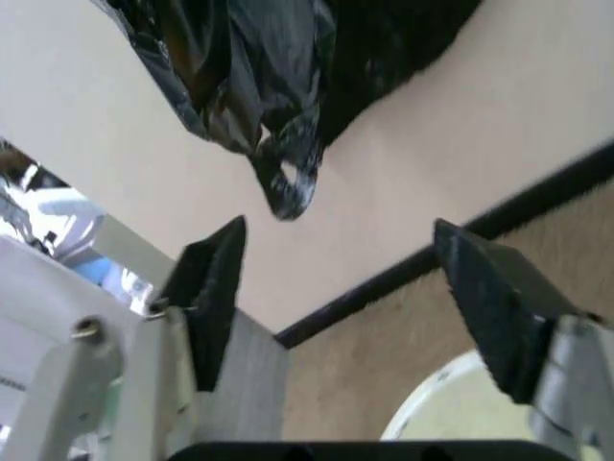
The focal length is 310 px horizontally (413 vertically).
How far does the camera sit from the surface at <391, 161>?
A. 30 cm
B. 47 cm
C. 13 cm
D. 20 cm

B

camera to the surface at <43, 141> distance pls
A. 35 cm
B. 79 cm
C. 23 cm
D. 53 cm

D

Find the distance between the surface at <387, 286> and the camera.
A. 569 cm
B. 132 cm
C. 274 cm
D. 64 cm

D

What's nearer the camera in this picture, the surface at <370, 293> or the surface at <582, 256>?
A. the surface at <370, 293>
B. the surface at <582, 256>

B

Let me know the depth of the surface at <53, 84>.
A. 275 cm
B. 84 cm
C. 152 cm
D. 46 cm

D

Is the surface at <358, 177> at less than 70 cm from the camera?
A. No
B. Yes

B

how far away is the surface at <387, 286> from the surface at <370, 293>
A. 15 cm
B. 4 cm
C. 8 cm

B

